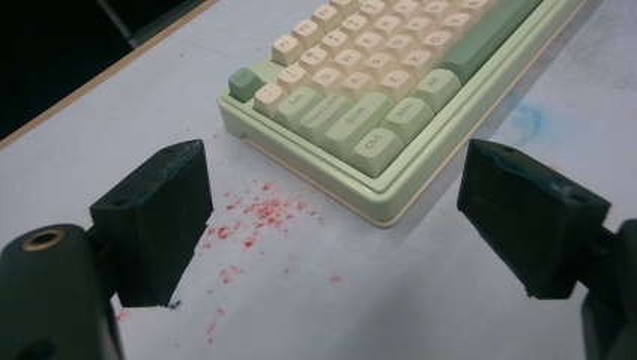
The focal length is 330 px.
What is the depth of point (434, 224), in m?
0.146
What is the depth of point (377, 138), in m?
0.149
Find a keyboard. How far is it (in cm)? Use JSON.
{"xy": [379, 84], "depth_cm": 17.6}
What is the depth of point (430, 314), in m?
0.124
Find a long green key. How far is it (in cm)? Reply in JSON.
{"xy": [467, 56], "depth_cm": 16.4}
